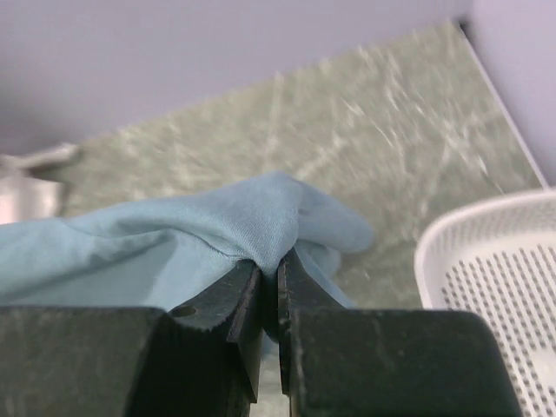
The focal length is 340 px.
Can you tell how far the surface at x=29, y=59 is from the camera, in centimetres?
58.3 cm or so.
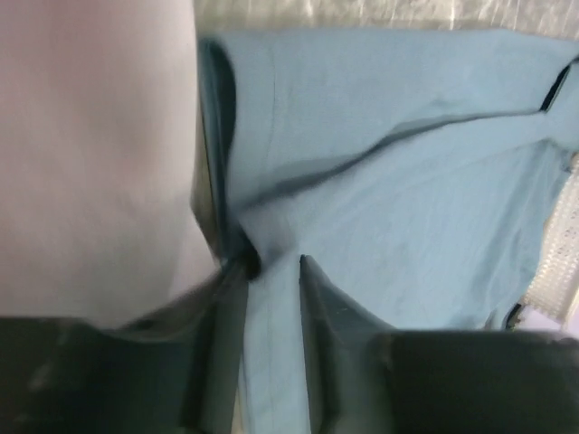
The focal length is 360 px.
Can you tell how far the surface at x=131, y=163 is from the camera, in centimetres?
11.6 cm or so.
